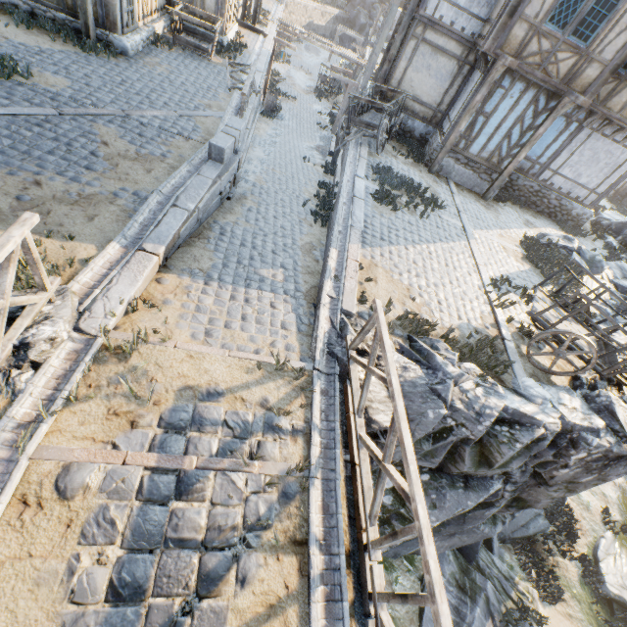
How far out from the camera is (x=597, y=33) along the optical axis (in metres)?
9.64

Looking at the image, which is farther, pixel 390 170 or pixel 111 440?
pixel 390 170

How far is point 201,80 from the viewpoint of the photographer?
35.9ft

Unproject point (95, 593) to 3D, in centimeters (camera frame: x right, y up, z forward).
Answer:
(-189, -242, 271)

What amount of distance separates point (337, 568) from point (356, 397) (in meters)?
1.96

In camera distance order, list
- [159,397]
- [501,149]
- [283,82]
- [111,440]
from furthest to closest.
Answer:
[283,82] > [501,149] > [159,397] > [111,440]

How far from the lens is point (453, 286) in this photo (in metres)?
8.09

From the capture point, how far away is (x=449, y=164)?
1314 centimetres

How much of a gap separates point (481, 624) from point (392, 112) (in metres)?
17.4

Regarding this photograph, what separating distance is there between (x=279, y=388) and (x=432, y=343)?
335cm

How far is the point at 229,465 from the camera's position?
367 cm

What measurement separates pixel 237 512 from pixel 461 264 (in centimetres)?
840

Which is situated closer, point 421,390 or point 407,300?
point 421,390

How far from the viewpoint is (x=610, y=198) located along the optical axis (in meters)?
23.1

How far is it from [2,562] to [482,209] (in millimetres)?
15047

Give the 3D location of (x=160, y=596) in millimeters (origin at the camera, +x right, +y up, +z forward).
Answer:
(-1386, -2555, 2834)

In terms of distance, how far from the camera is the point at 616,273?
1248 centimetres

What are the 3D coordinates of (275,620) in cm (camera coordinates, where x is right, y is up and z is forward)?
(-36, -293, 299)

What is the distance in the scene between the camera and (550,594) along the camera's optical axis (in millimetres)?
11172

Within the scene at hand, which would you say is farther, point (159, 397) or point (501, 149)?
point (501, 149)

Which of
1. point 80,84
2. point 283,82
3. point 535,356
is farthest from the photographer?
point 283,82

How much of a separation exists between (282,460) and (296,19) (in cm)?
4923

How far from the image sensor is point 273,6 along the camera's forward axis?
85.4ft
